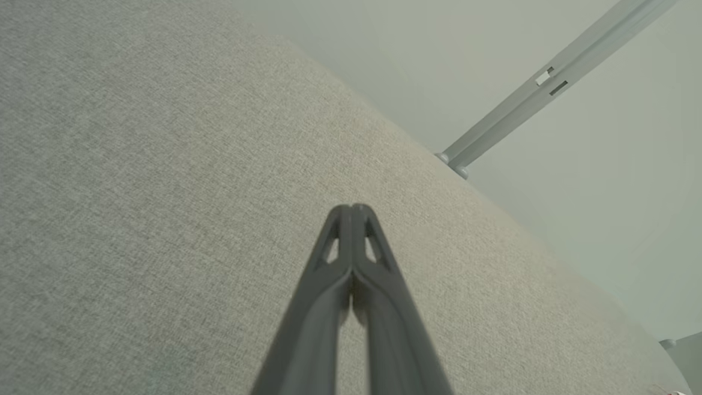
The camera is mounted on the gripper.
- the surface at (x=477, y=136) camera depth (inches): 28.9
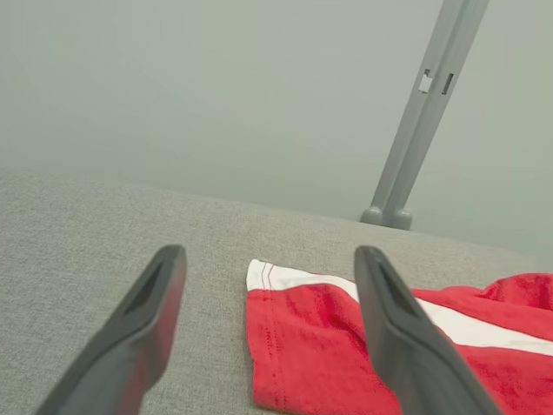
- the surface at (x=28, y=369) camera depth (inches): 8.5
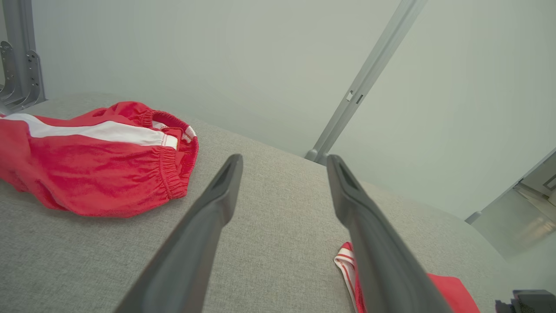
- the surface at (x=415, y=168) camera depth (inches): 33.5
